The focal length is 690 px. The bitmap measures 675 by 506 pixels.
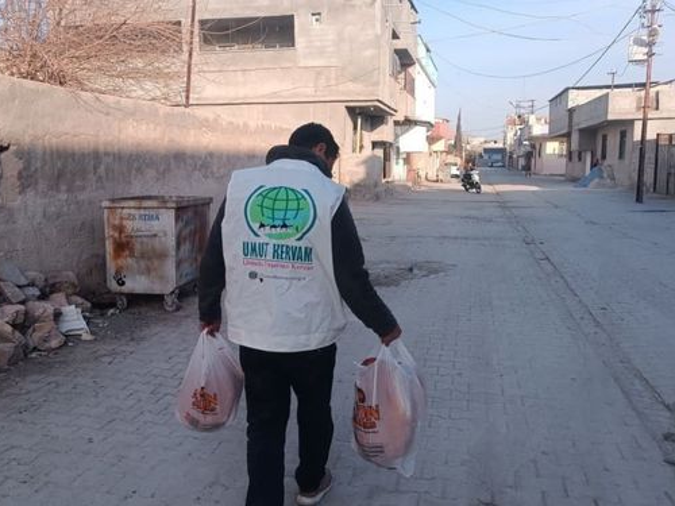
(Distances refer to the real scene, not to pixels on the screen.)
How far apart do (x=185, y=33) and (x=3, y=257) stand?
7.32 meters

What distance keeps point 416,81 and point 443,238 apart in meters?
34.1

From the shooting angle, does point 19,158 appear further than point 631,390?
Yes

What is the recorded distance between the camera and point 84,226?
22.5 feet

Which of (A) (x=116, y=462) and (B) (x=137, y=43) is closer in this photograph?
(A) (x=116, y=462)

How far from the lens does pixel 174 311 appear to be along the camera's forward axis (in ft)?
22.4

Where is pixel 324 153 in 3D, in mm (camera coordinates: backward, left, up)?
(-2982, 56, 432)

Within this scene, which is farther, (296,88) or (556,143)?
(556,143)

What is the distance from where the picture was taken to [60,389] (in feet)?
15.0

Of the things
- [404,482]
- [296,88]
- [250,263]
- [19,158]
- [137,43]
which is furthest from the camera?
[296,88]

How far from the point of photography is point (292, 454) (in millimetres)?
3693

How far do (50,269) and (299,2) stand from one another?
1997 cm

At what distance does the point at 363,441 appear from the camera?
2.88 meters

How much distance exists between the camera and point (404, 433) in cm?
284

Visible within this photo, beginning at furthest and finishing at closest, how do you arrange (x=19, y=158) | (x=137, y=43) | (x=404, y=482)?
(x=137, y=43), (x=19, y=158), (x=404, y=482)

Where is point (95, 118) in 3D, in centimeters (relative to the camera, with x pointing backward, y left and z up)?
(-690, 243, 135)

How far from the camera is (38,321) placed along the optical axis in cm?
541

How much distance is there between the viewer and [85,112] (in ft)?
22.1

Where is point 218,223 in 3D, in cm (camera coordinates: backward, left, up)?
(-284, 49, 12)

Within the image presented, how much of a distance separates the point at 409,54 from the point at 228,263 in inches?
1300

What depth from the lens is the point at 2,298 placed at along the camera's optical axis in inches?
206

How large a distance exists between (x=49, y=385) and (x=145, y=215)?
7.57 feet

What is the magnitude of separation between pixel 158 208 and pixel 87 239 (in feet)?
3.08
